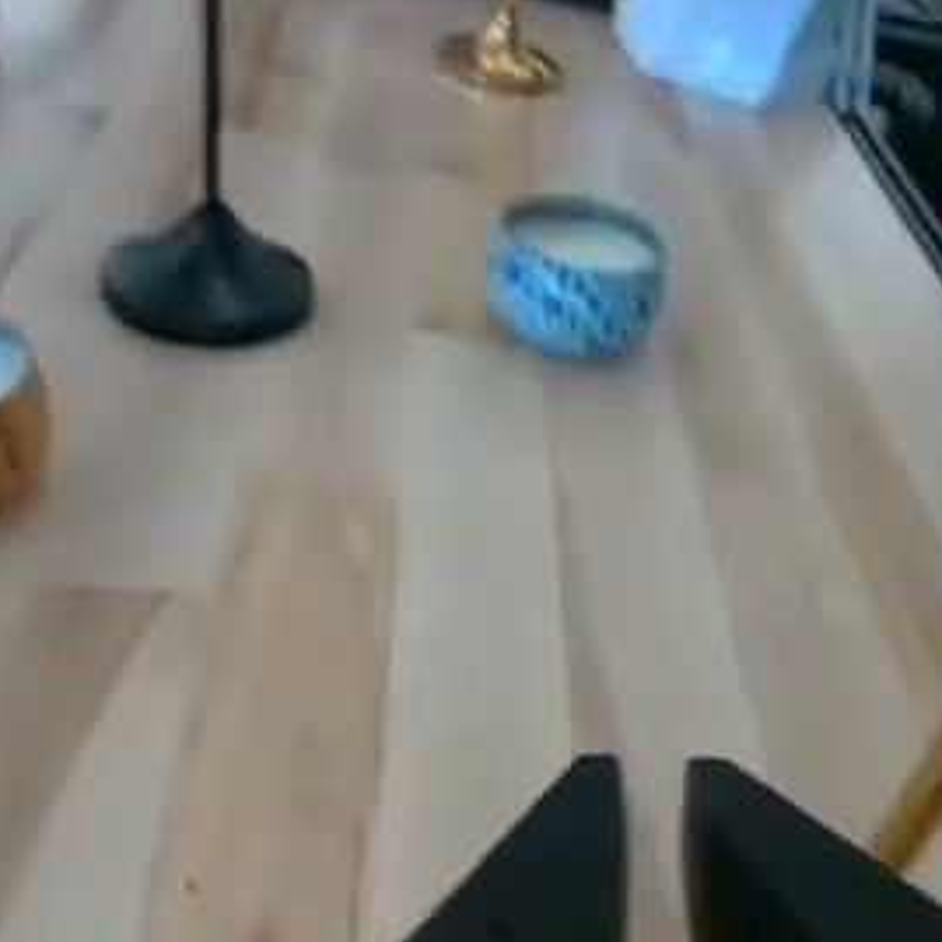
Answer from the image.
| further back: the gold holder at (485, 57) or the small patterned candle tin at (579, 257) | The gold holder. |
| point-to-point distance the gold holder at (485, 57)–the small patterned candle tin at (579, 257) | 10.4 inches. |
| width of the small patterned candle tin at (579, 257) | 2.4 inches. |
